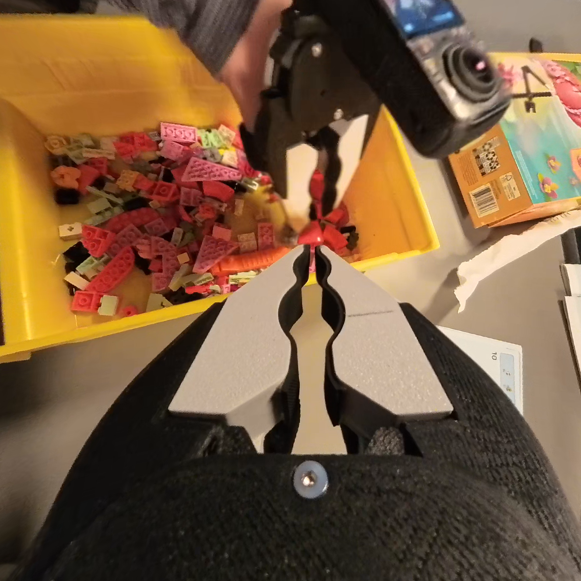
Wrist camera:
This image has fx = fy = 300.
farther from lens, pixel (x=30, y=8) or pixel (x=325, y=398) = Pixel (x=30, y=8)
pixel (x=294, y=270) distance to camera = 11.3 cm
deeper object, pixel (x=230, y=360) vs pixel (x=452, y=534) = Pixel (x=230, y=360)
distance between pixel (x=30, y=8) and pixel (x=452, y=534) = 167.2 cm
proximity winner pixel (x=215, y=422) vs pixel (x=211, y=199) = Pixel (x=215, y=422)
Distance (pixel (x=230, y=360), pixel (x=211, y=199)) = 24.1 cm
